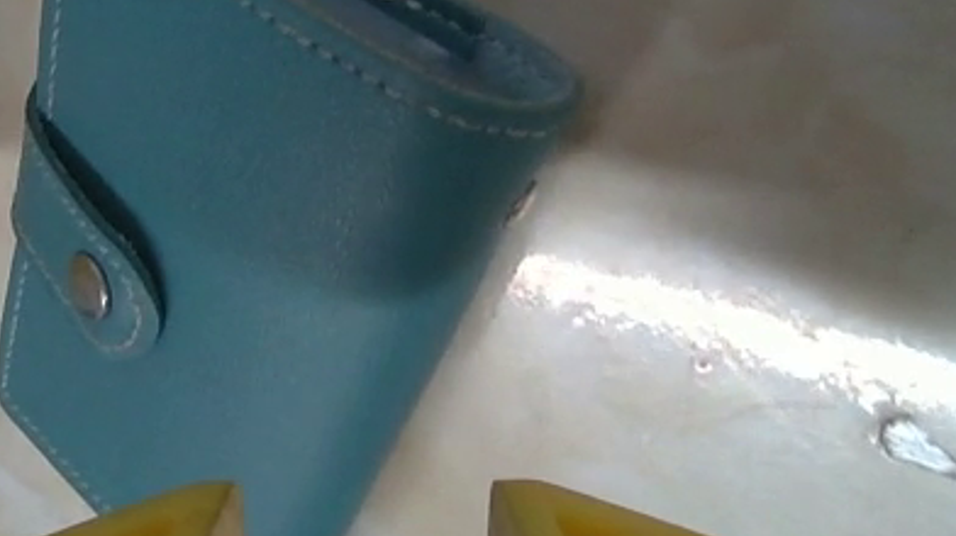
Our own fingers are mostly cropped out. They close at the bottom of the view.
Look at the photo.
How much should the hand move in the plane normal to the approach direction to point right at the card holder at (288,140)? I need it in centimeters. 0.9 cm left / 2.5 cm up
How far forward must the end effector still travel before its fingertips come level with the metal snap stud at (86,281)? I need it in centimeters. Roughly 4.8 cm
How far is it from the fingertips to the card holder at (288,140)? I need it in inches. Roughly 1.7 in
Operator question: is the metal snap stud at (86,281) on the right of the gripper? No
